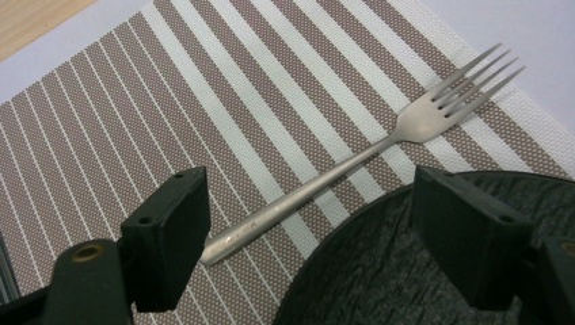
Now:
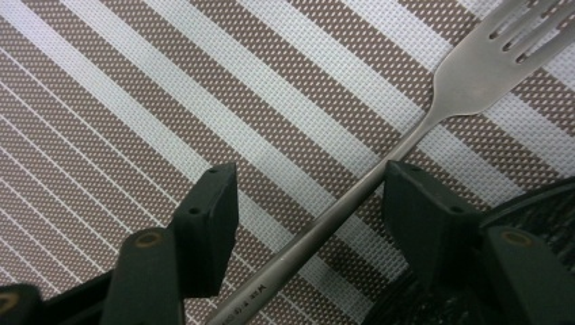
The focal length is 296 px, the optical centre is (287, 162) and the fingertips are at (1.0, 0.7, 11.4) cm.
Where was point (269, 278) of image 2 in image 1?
[260, 220]
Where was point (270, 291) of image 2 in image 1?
[258, 230]
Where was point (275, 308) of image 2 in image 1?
[256, 247]
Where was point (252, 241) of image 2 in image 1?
[255, 193]
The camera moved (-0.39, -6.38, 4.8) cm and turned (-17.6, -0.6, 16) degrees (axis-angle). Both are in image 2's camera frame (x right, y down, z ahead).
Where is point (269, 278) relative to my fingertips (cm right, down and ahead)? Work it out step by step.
Match in image 1: (260, 220)
Lens distortion: small
With the camera's turn undone = (260, 220) rotated by (17.6, 0.6, -16) degrees = (268, 134)
Disparity in y = 134 − 278 = -144 px
Pixels from centre = 134 − 162 = -28 px
Depth = (focal length × move down − pixels from centre × move ahead) / disparity = (296 × (-6.38) − (-28) × 4.8) / (-144) = (-1888.48 − (-134.4)) / (-144) = -1754.08 / (-144) = 12.2 cm
Right of the camera = (x − centre x) × depth / focal length = (269 − 287) × 12.2 / 296 = -0.7 cm
Down from the camera = (y − centre y) × depth / focal length = (278 − 162) × 12.2 / 296 = 4.8 cm
Offset = (right, down, depth) − fingertips = (-0.7, 4.8, 12.2) − (1.0, 0.7, 11.4) = (-1.7, 4.1, 0.8) cm
Is that point where the fingertips would close? no
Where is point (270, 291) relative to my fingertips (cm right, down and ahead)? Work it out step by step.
Match in image 1: (258, 230)
Lens distortion: small
With the camera's turn undone = (258, 230) rotated by (17.6, 0.6, -16) degrees = (269, 144)
Disparity in y = 144 − 291 = -147 px
Pixels from centre = 144 − 162 = -18 px
Depth = (focal length × move down − pixels from centre × move ahead) / disparity = (296 × (-6.38) − (-18) × 4.8) / (-147) = (-1888.48 − (-86.4)) / (-147) = -1802.08 / (-147) = 12.3 cm
Right of the camera = (x − centre x) × depth / focal length = (270 − 287) × 12.3 / 296 = -0.7 cm
Down from the camera = (y − centre y) × depth / focal length = (291 − 162) × 12.3 / 296 = 5.4 cm
Offset = (right, down, depth) − fingertips = (-0.7, 5.4, 12.3) − (1.0, 0.7, 11.4) = (-1.7, 4.7, 0.9) cm
Is that point where the fingertips would close? no
